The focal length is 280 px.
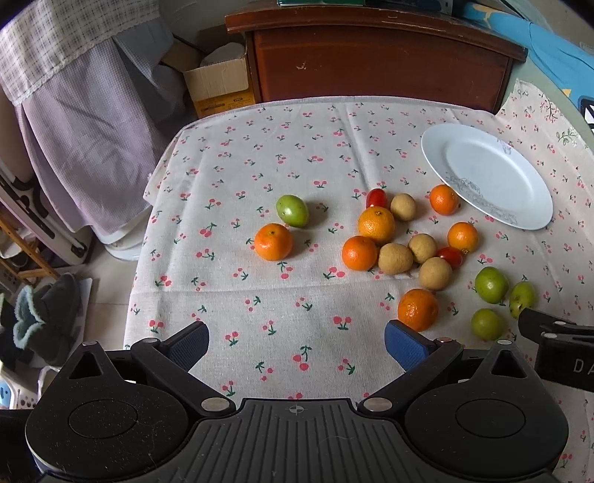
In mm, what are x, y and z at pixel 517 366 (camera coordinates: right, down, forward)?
(74, 37, 66)

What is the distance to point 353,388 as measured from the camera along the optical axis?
17.9cm

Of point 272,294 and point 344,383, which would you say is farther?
point 272,294

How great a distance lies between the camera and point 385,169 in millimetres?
301

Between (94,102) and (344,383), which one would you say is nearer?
(344,383)

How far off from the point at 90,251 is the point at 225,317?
2.532 feet

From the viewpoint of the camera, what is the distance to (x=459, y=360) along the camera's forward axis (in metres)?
0.081

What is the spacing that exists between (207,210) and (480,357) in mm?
269

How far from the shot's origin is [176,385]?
6.7 cm

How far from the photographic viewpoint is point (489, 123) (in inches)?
14.39

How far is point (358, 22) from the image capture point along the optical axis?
0.264 m

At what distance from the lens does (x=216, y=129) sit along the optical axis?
0.373 m

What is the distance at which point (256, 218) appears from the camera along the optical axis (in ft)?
0.888

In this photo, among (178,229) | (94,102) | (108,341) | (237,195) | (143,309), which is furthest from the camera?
(108,341)

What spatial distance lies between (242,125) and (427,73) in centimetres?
31.0

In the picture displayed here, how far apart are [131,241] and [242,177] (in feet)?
1.531

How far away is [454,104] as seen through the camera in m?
0.383

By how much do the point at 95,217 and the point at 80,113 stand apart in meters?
0.226

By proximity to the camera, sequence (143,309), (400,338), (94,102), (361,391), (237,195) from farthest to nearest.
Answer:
(94,102)
(237,195)
(143,309)
(361,391)
(400,338)

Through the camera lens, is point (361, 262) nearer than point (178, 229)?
Yes

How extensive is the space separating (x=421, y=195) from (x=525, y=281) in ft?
0.488

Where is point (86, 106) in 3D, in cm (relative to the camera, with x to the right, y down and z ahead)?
(-38.3, -27.2, 33.5)

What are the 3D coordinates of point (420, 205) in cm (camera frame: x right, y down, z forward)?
(13.0, -5.4, 27.0)
